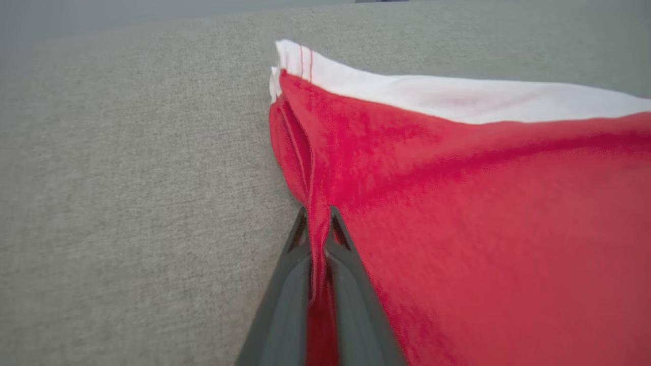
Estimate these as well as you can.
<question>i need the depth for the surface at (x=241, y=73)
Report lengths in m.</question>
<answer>0.141 m</answer>
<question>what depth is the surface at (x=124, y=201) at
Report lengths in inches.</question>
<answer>3.9 in</answer>
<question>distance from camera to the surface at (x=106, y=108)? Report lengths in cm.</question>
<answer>12.1 cm</answer>
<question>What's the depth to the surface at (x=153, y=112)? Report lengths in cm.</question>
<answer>12.2 cm</answer>
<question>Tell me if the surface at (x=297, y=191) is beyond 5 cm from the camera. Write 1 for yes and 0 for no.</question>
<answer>1</answer>
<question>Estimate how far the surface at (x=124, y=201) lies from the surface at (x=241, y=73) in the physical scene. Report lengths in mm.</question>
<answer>90 mm</answer>
